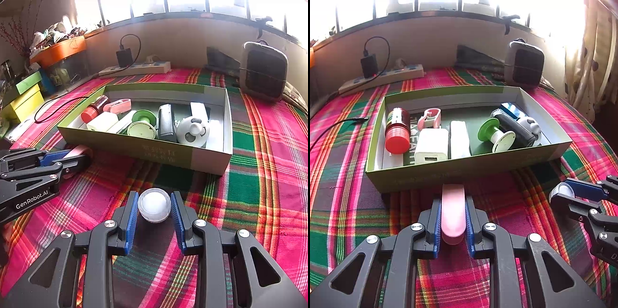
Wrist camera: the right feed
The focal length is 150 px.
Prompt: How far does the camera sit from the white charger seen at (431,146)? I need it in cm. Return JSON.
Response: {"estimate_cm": 14.0}

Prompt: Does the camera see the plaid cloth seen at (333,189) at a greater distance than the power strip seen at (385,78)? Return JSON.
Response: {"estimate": false}

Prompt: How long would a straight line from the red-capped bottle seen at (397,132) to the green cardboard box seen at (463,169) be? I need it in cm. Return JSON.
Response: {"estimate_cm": 7.8}

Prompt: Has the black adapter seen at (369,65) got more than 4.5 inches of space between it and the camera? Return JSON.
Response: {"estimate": true}

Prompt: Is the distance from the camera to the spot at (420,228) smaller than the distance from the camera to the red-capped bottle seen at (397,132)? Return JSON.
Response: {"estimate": true}

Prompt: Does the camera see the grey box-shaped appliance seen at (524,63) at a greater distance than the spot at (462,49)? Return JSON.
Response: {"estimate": false}

